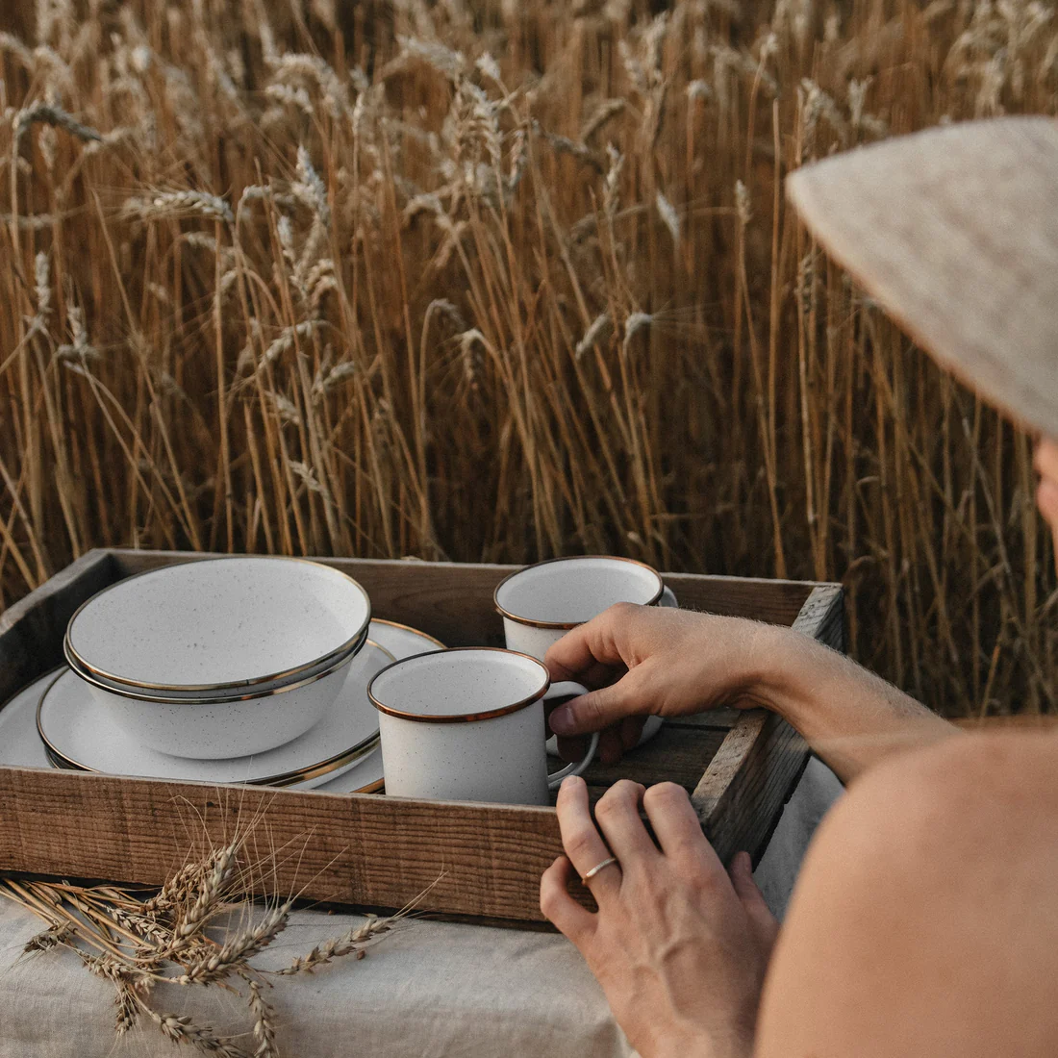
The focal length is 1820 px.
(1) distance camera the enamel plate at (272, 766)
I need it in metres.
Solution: 0.900 metres
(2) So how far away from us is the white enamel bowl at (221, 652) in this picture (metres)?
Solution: 1.026 metres
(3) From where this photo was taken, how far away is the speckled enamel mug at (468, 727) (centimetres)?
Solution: 82.6 centimetres
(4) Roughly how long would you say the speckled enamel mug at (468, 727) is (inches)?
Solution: 4.1 inches
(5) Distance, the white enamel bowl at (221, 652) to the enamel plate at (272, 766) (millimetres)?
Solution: 142 millimetres
